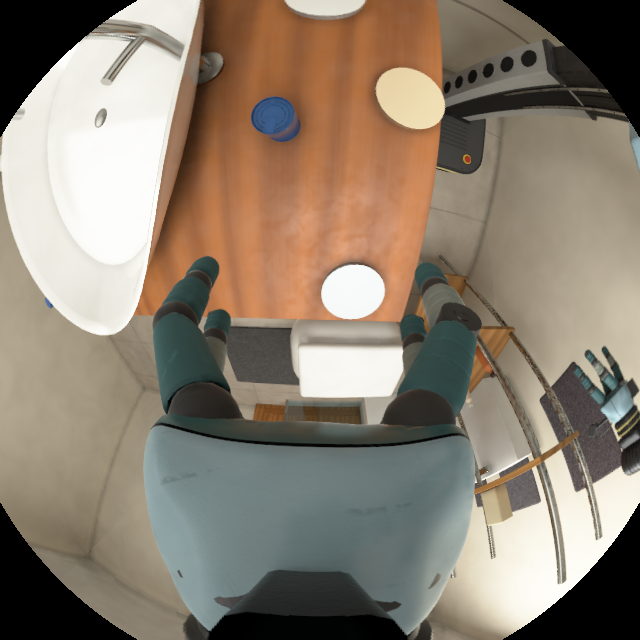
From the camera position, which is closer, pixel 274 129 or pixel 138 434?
pixel 274 129

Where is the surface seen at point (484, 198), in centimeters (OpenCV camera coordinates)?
(102.3, -75.6, 96.5)

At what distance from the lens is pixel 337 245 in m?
0.38

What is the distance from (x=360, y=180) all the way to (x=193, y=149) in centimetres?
29.0

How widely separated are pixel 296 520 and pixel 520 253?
1.38m

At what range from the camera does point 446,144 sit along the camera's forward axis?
25.28 inches

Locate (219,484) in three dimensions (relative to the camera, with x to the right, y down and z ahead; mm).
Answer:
(-15, 25, 25)

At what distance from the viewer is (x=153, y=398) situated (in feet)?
7.25

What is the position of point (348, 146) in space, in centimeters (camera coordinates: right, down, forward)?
(4.4, -26.8, 26.8)

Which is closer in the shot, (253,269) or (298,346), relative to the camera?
(253,269)

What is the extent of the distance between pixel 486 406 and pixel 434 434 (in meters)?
1.23

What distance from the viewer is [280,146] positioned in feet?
0.88

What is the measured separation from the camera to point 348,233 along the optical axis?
1.188 feet

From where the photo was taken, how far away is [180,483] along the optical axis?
2.4 centimetres

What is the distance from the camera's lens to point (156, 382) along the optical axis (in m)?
2.20

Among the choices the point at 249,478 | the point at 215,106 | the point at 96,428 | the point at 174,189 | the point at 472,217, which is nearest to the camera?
the point at 249,478

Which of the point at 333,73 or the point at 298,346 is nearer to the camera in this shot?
the point at 333,73

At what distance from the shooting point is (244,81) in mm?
185

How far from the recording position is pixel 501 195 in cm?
85.5

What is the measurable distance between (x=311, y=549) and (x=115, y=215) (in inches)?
22.52

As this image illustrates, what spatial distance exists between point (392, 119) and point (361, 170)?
104mm

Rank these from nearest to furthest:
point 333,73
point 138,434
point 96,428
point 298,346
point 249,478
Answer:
point 249,478 < point 333,73 < point 298,346 < point 96,428 < point 138,434

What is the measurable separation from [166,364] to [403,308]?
1.544 ft
